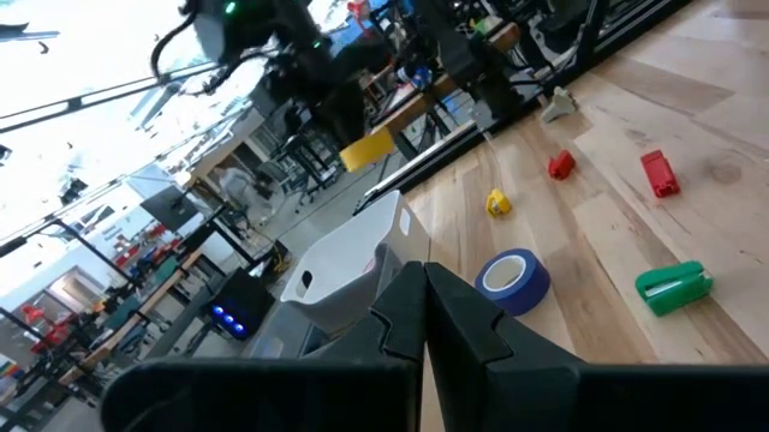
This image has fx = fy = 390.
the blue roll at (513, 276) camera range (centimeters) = 34.5
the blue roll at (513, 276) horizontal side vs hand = right
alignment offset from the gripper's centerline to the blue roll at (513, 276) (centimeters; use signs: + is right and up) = (10.1, -11.0)
